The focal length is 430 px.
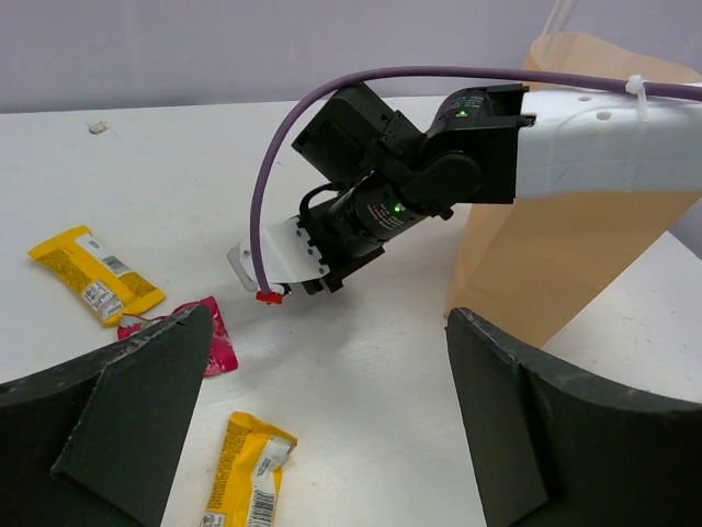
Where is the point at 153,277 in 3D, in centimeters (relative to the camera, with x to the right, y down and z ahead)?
(-21.1, 1.1, 47.6)

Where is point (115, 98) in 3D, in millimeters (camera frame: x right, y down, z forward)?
(-351, -262, 660)

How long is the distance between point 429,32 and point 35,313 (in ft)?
2.457

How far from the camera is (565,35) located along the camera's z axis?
43.1 centimetres

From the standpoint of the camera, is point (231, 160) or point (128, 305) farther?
point (231, 160)

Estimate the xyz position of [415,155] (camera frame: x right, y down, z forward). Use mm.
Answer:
(50, -78, 297)

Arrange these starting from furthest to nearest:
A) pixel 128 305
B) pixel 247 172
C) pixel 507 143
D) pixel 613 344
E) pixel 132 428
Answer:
pixel 247 172
pixel 613 344
pixel 128 305
pixel 507 143
pixel 132 428

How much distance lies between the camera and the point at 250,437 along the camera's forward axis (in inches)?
14.31

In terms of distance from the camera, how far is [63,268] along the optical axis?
44.4 cm

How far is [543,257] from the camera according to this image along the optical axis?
405 mm

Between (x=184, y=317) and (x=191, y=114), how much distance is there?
2.110 ft

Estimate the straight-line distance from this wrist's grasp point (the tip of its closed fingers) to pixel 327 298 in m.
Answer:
0.352

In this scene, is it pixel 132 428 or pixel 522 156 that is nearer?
pixel 132 428

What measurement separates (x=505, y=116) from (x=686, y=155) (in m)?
0.103

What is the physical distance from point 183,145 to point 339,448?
0.479 metres

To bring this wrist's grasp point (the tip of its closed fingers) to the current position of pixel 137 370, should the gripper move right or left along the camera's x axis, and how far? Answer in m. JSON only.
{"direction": "left", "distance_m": 0.042}

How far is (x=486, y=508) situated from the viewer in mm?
109

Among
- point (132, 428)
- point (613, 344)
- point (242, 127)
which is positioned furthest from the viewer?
point (242, 127)

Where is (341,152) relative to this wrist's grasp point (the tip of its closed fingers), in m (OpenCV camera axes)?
(0.004, -0.102, 0.169)

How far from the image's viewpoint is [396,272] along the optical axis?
0.546 metres

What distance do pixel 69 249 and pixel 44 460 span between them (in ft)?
1.507

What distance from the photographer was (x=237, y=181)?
0.602m

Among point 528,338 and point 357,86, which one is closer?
point 357,86

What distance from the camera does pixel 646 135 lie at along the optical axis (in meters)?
0.245

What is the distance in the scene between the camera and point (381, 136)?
302 millimetres

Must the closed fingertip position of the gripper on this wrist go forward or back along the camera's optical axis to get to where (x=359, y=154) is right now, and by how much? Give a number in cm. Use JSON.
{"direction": "forward", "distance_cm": 16.5}

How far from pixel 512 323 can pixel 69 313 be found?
46.7 cm
